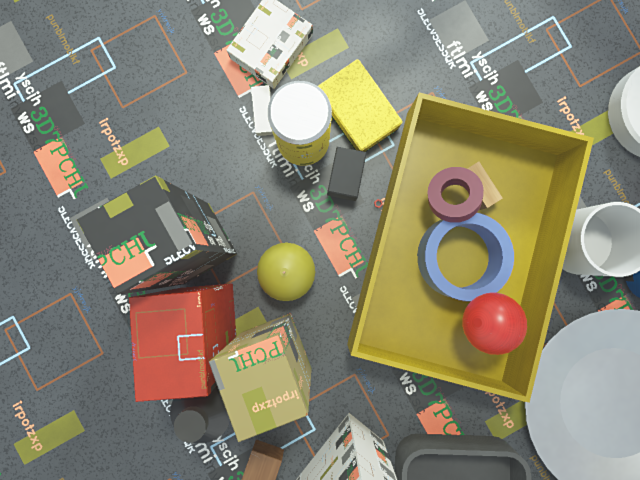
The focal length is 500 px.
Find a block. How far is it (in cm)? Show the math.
Location: (260, 109)
Edge pixels: (260, 86), (265, 134)
Size in the image = √((265 − 260)² + (134 − 86)²) = 48 px
Actual size ≈ 6.0 cm
Depth = focal length × actual size ÷ size in the image = 500 × 6.0 ÷ 48 = 62.5 cm
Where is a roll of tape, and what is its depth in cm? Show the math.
Location: (495, 262)
Edge pixels: (419, 267), (512, 249)
Size in the image = √((512 − 419)² + (267 − 249)²) = 95 px
Actual size ≈ 10.7 cm
Depth = focal length × actual size ÷ size in the image = 500 × 10.7 ÷ 95 = 56.3 cm
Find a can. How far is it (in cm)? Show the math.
Location: (300, 122)
Edge pixels: (269, 123), (330, 123)
Size in the image = 330 − 269 = 61 px
Actual size ≈ 6.2 cm
Depth = focal length × actual size ÷ size in the image = 500 × 6.2 ÷ 61 = 50.8 cm
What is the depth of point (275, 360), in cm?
43.0
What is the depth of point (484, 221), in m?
0.575
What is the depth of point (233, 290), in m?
0.622
